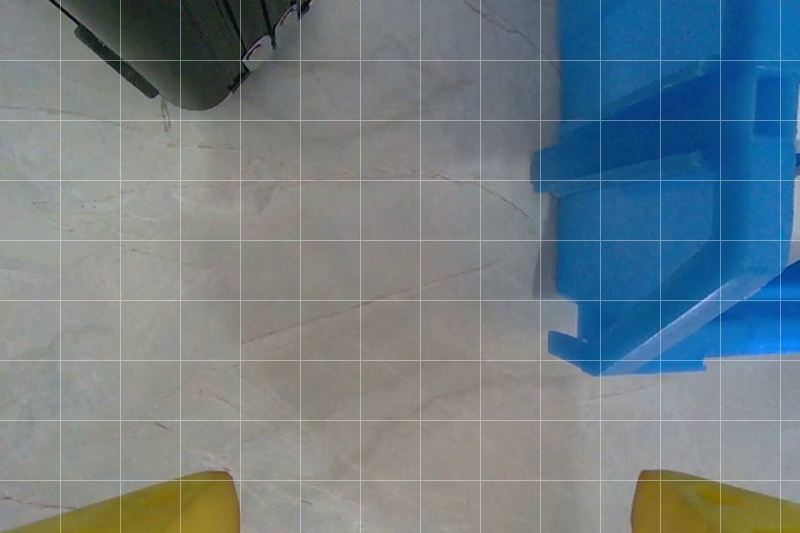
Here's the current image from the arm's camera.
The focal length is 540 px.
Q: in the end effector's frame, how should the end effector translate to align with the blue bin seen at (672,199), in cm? 5.7 cm to the right and 3.7 cm up
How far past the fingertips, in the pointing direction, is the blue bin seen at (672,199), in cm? 5.7 cm
